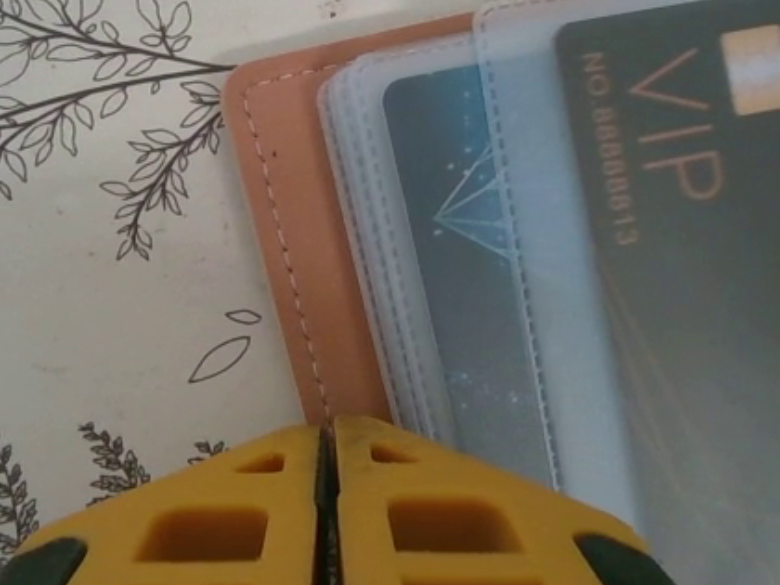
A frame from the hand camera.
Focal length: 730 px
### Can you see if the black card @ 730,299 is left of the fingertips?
no

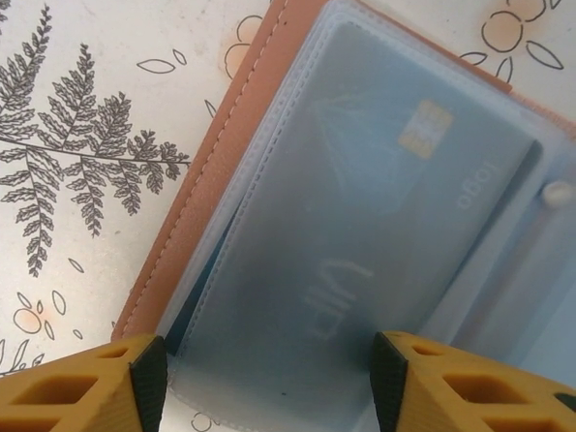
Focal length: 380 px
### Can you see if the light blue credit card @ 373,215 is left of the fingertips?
no

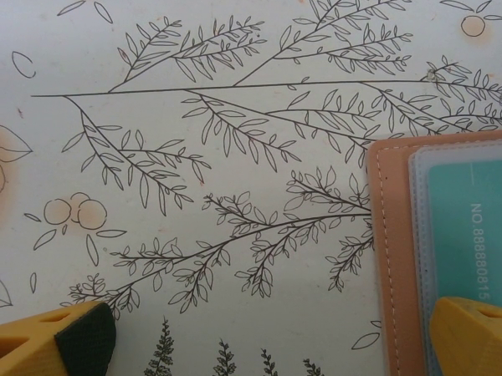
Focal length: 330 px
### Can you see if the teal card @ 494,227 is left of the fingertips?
no

